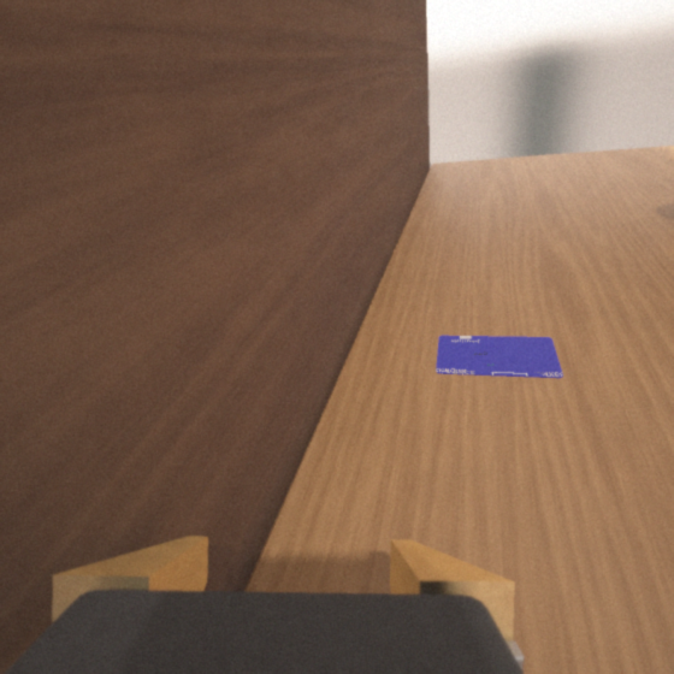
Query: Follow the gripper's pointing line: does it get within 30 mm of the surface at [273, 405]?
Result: No.
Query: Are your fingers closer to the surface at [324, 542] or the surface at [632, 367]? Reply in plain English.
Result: Go with the surface at [324, 542].
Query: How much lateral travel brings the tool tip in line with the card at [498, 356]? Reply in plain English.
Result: 136 mm to the right to line up with the card at [498, 356].
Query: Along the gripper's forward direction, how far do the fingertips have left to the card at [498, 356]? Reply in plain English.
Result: About 187 mm along the axis.
